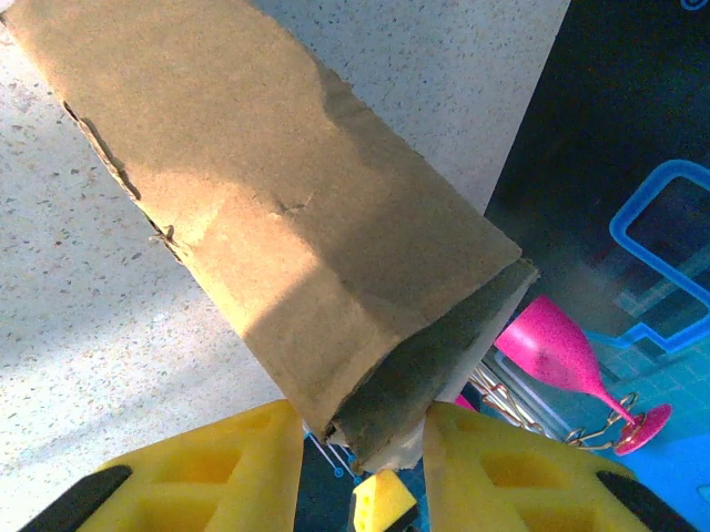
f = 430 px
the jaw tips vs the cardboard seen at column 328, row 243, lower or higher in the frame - Lower
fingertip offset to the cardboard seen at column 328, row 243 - Left by 0.6 centimetres, then up by 4.2 centimetres, then forward by 0.2 centimetres
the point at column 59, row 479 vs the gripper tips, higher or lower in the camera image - Lower
